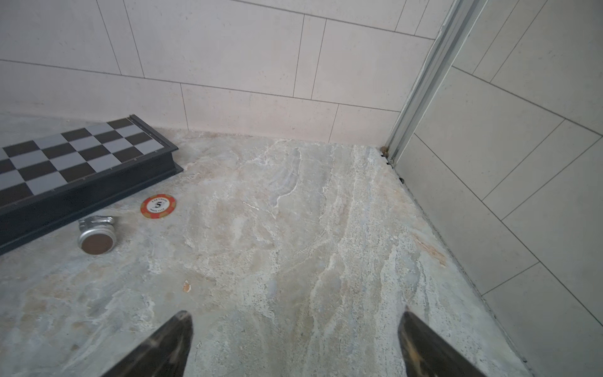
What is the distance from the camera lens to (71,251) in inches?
8.86

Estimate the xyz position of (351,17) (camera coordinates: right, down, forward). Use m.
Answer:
(0.102, -0.288, 0.352)

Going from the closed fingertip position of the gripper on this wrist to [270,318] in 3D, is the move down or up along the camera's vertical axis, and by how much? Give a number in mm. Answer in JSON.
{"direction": "down", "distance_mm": 57}

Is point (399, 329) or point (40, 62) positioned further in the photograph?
point (40, 62)

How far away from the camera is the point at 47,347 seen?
0.561ft

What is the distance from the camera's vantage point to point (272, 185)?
0.345m

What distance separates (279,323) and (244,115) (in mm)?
375

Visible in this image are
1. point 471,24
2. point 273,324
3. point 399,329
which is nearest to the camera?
point 399,329

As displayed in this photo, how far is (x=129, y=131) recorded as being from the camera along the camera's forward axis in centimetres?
32.1

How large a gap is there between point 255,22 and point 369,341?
17.64 inches

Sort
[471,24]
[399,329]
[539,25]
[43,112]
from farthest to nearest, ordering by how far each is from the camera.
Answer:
[43,112] > [471,24] > [539,25] > [399,329]

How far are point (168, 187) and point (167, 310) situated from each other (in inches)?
6.66

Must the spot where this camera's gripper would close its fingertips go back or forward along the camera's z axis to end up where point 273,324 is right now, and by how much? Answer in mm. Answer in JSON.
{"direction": "forward", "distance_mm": 113}

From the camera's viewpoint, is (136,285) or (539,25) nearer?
(136,285)

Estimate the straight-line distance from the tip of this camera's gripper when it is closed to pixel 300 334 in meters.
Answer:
0.131

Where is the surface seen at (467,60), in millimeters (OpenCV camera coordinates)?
(293, -221, 351)

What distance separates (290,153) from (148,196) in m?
0.246

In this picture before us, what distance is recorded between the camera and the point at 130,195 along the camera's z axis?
0.286m

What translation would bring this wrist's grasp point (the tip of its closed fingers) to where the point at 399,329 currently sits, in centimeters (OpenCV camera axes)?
(4.9, 0.1, -0.2)

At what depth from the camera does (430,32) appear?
37.4 centimetres

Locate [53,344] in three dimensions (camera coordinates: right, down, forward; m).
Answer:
(-0.194, 0.108, 0.172)

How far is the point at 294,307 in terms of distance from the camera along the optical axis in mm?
221

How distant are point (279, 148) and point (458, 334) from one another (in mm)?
368

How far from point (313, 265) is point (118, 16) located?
455mm

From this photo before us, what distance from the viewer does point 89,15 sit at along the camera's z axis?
32.3cm

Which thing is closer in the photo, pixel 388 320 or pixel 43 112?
pixel 388 320

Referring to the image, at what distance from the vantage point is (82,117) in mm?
411
